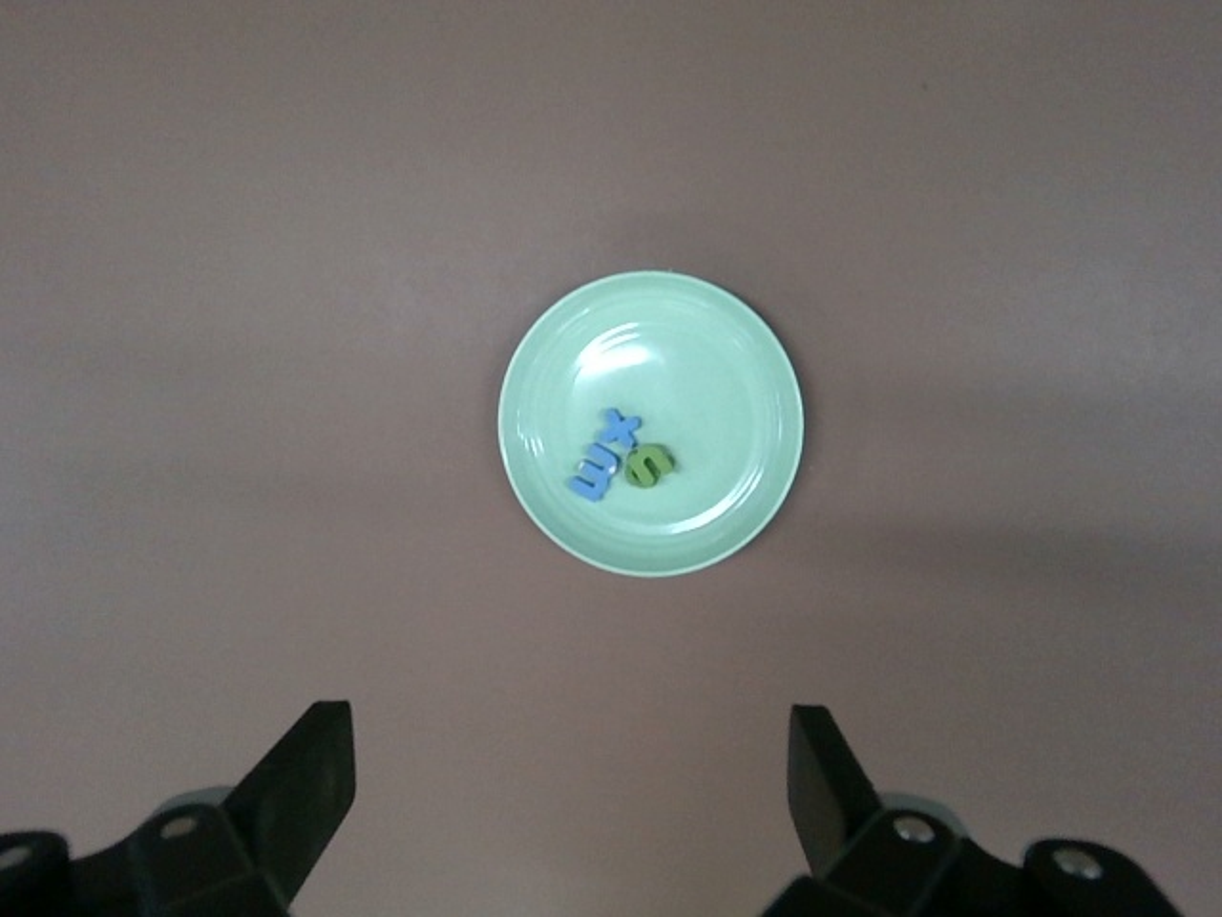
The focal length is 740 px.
Question: Before the grasp: does the green plate located at (655, 344) fit within a 40 cm grip aperture? Yes or no?
Answer: yes

